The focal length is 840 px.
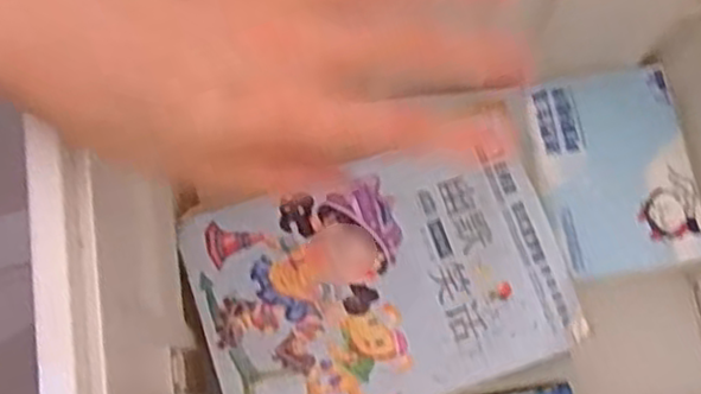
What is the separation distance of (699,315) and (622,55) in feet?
0.58

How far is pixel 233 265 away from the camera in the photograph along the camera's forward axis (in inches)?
19.19

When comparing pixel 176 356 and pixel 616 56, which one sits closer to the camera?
pixel 176 356

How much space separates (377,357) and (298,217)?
9.3cm

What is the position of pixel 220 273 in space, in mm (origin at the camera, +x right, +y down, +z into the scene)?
(-76, 44, 487)

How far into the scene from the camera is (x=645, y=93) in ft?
1.73

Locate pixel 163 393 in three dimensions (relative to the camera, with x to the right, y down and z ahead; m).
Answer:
(-0.090, 0.095, 0.404)

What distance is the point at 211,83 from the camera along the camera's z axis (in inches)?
10.73

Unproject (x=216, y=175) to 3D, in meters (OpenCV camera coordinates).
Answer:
(-0.047, -0.008, 0.296)

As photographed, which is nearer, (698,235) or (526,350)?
(526,350)

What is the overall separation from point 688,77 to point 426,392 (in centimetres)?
24.7

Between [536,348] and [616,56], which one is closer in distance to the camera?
[536,348]

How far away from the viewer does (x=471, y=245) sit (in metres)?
0.48

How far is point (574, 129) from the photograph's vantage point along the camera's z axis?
0.53 m

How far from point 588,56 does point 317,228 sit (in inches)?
7.66

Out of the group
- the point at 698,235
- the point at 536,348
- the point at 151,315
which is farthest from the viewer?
the point at 698,235

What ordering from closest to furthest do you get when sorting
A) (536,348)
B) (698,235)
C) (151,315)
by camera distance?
(151,315) → (536,348) → (698,235)

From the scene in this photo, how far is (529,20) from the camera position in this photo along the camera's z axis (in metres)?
0.45

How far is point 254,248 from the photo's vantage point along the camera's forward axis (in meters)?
0.49

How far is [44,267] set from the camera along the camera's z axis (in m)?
0.29

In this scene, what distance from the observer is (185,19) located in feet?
0.89

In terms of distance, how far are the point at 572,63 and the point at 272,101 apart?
0.29m

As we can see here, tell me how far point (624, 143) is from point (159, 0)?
0.34 m
